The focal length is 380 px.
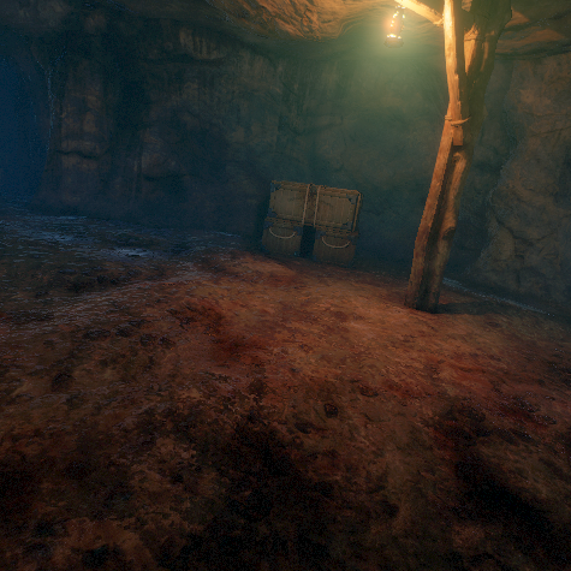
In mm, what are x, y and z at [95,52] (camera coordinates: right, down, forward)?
(-4748, -5862, 9728)

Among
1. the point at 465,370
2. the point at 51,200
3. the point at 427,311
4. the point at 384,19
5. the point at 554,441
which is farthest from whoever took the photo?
the point at 51,200

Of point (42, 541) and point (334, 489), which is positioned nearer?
point (42, 541)

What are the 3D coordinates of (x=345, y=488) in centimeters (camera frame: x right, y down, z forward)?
(35, 116, 220)

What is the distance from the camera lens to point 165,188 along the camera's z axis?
11.8 m

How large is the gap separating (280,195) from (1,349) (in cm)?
686

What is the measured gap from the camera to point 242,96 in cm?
1176

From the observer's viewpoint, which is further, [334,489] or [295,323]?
[295,323]

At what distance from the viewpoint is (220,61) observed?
33.9 ft

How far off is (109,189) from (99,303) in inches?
316

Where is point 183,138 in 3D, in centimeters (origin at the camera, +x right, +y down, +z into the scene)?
(-312, -452, 1186)

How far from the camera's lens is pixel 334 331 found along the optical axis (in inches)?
182

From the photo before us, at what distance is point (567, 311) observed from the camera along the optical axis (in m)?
7.46

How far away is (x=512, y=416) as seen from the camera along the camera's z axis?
3.28 m

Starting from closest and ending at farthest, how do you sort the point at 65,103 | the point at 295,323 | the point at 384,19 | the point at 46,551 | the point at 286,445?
the point at 46,551 → the point at 286,445 → the point at 295,323 → the point at 384,19 → the point at 65,103

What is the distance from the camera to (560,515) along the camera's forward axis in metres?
2.21

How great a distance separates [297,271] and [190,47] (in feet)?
22.1

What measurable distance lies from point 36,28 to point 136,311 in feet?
31.8

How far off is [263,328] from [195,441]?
2001 mm

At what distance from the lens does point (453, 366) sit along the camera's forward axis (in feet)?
13.4

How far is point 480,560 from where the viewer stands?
184 cm

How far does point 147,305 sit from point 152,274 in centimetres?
191

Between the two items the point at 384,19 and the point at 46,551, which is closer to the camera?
the point at 46,551
